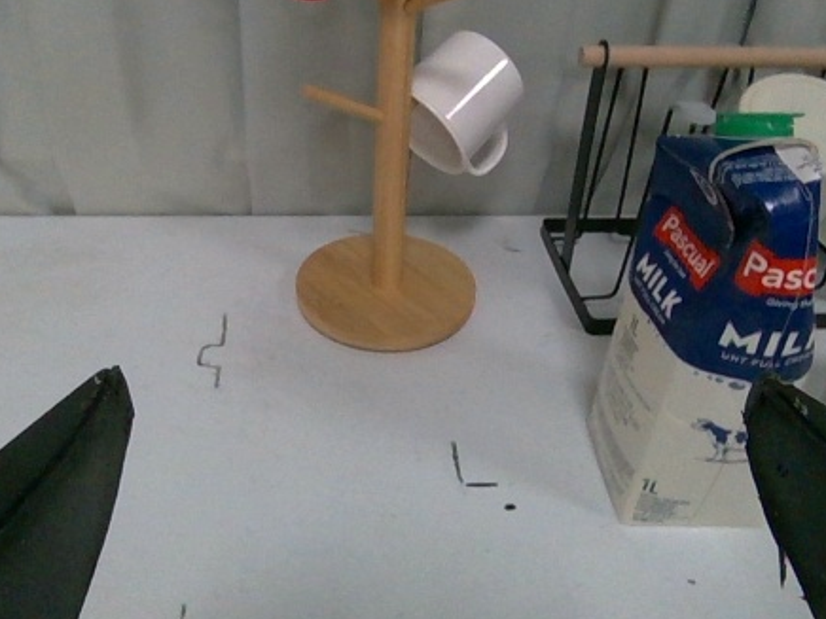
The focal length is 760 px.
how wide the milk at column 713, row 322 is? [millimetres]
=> Around 90mm, I'd say.
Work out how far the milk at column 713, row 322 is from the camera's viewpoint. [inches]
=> Somewhere near 12.0in.
